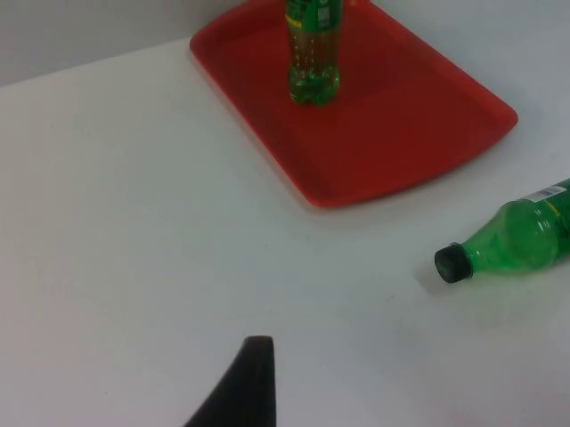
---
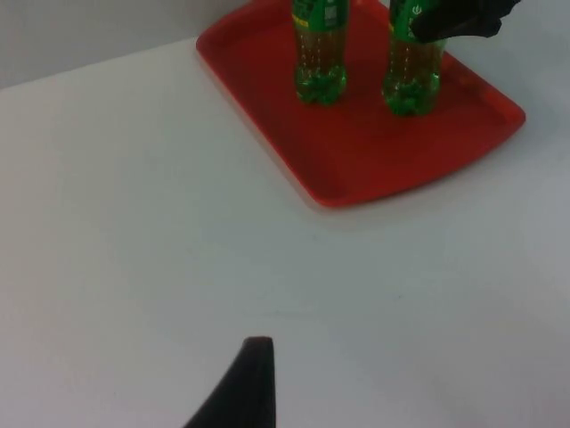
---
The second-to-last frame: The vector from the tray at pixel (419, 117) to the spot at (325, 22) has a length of 15 centimeters.
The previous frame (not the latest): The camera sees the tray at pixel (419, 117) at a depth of 61 centimeters.
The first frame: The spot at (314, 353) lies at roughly 43 centimeters from the camera.
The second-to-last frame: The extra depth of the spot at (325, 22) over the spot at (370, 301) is 8 centimeters.
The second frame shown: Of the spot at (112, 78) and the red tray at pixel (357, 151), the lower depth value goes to the red tray at pixel (357, 151).
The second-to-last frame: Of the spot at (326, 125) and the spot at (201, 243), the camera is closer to the spot at (201, 243).
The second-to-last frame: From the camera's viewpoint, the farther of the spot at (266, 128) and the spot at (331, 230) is the spot at (266, 128).
